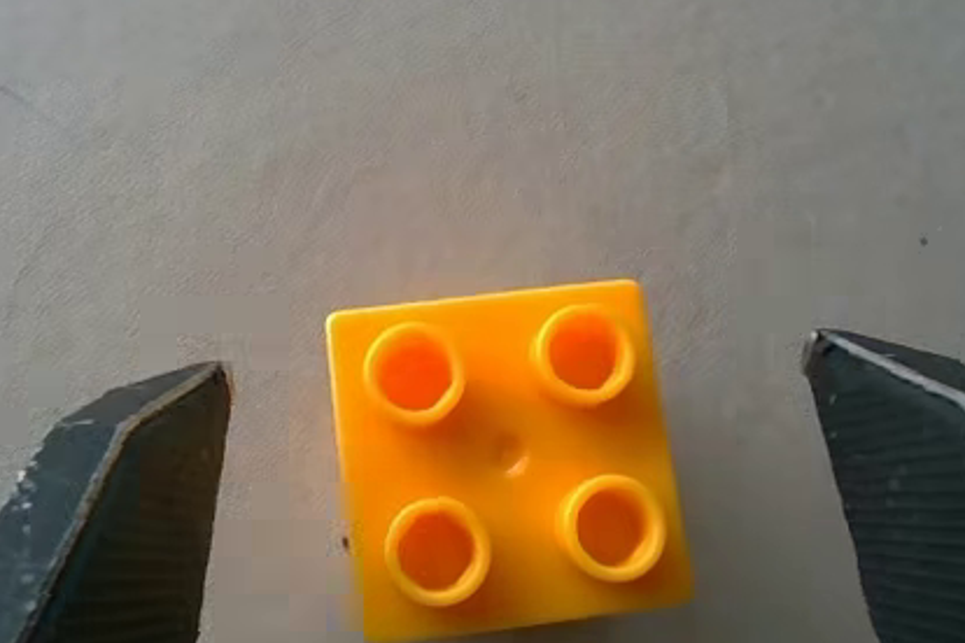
How wide is the small yellow studded plastic cube where the fingers would close on it? Roughly is fine. Answer: About 3cm
What distance separates the small yellow studded plastic cube from the camera? Roughly is fine. Answer: About 9cm
